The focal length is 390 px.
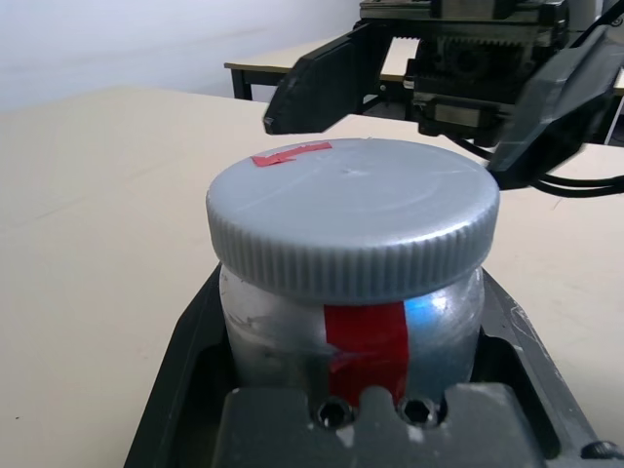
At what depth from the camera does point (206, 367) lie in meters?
0.08

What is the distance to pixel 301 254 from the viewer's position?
0.06 meters

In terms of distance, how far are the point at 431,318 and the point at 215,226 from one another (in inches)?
1.69

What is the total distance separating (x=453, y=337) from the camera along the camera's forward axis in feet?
0.24

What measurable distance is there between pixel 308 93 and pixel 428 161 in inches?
3.44

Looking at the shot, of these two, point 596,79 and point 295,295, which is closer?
point 295,295

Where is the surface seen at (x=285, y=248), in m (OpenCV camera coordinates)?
(-0.004, 0.002, 0.062)

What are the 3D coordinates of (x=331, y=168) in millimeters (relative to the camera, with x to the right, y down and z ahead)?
(4, -15, 87)

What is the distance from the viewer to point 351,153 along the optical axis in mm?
95

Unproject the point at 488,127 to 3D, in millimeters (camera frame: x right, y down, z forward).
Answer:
(77, -47, 167)

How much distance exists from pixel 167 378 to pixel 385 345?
0.04m

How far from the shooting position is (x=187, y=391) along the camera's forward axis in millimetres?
70

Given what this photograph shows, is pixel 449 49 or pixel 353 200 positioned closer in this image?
pixel 353 200

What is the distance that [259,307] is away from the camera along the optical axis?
0.237ft

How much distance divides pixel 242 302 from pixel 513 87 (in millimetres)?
146

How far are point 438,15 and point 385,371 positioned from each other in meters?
0.15

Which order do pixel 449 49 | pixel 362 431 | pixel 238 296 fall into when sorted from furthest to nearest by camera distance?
pixel 449 49 → pixel 238 296 → pixel 362 431

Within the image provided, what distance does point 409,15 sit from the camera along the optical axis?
0.17 metres

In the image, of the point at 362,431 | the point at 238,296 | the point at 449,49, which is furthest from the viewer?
the point at 449,49

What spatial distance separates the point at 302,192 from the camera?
76 millimetres

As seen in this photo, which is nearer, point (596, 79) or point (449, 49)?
point (596, 79)

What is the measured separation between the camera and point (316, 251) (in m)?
0.06

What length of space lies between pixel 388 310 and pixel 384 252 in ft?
0.04
